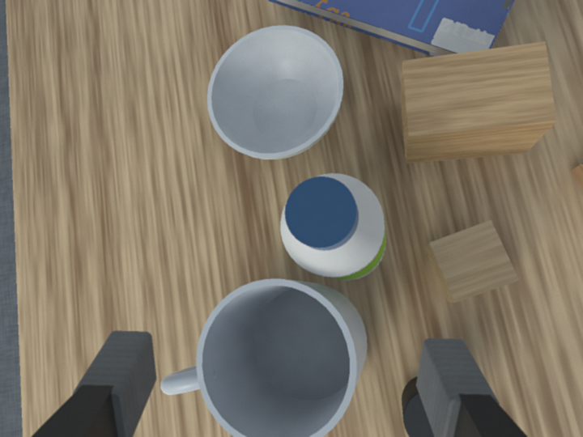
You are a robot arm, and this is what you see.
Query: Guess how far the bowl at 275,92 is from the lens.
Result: 313 millimeters.
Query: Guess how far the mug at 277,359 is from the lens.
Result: 282 millimeters.
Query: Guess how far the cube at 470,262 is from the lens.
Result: 238 millimeters.
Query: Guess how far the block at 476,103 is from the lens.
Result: 233 millimeters.
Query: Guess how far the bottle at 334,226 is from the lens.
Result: 179 millimeters.
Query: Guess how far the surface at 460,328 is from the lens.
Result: 265 millimeters.
